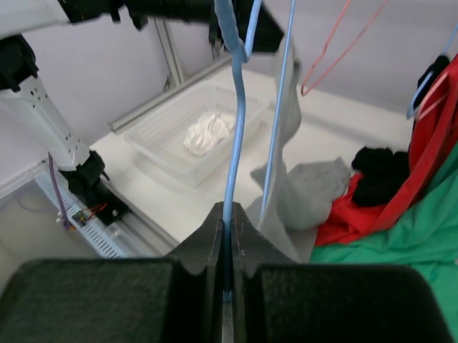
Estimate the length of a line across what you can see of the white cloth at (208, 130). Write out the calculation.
Physical span ≈ 15.6 cm
Opposite edges: (189, 150), (226, 114)
Span in pixels = √((226 − 189)² + (150 − 114)²) = 52 px
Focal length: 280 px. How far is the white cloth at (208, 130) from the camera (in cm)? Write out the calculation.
Depth = focal length × physical span / span in pixels = 280 × 15.6 / 52 = 84.0 cm
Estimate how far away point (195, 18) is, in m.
0.328
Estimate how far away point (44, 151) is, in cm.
86.2
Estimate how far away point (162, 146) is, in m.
0.834
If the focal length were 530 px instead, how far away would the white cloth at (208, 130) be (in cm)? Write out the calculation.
Depth = focal length × physical span / span in pixels = 530 × 15.6 / 52 = 159.0 cm
